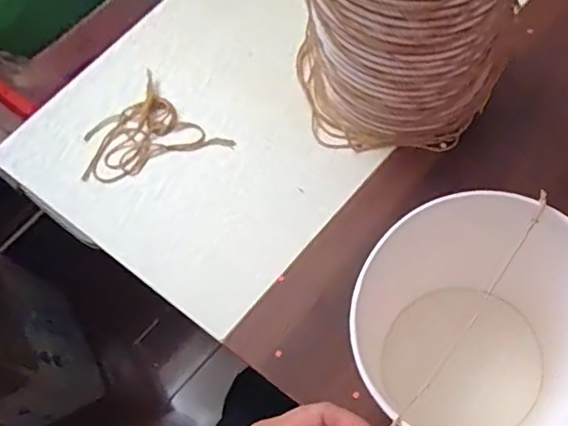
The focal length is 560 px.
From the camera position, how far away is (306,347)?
0.458m

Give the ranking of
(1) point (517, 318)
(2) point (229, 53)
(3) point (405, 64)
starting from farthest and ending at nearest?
(2) point (229, 53), (3) point (405, 64), (1) point (517, 318)

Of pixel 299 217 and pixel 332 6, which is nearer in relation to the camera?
pixel 332 6

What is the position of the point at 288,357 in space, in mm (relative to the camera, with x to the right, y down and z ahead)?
(5, 119, 455)

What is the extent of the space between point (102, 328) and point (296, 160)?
779mm

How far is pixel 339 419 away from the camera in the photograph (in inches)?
11.65

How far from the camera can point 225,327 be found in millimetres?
473

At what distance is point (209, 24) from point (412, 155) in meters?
0.257

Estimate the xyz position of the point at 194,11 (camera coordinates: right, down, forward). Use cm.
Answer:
(-8.0, -19.6, 65.3)

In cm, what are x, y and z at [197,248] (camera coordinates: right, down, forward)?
(-6.9, 3.4, 51.4)

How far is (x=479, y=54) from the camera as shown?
458 mm

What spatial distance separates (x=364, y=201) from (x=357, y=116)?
80 millimetres

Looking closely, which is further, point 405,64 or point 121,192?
point 121,192

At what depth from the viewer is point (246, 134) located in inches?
22.27

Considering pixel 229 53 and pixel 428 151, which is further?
pixel 229 53

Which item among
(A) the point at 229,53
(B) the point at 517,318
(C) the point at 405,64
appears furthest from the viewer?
(A) the point at 229,53

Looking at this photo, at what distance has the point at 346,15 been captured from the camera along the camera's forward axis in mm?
457

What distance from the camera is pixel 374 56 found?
464 millimetres

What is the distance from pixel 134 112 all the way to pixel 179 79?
0.055m

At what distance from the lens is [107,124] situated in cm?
58.9

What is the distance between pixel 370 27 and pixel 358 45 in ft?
0.102

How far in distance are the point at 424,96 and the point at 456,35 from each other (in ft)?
0.211

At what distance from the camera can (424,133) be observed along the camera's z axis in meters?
0.519
